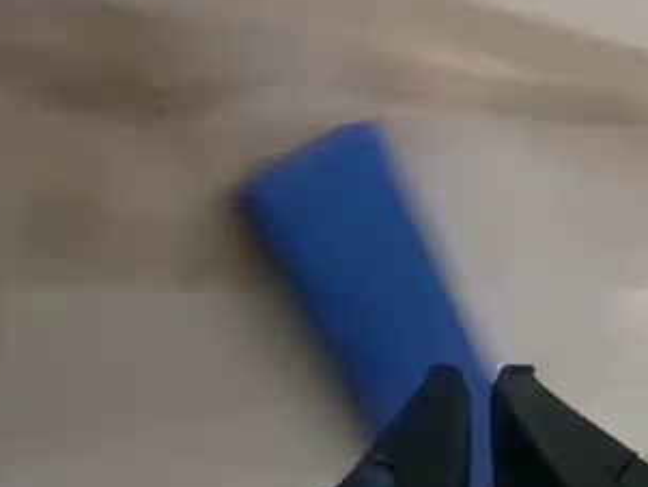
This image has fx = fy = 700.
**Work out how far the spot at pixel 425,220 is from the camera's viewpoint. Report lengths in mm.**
137

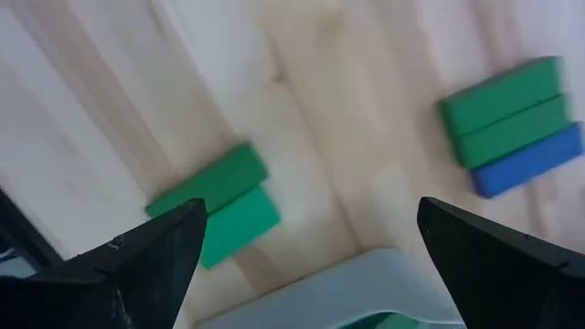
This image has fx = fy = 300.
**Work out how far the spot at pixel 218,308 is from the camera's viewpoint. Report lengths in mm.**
219

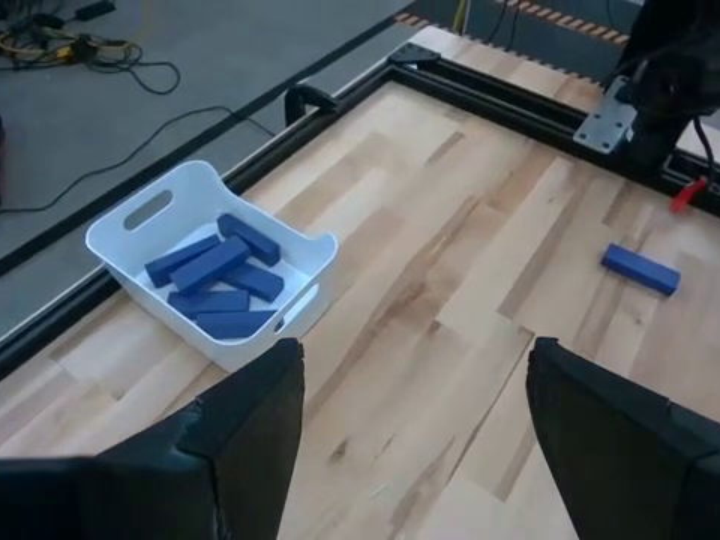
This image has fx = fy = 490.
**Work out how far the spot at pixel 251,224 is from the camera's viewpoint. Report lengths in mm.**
497

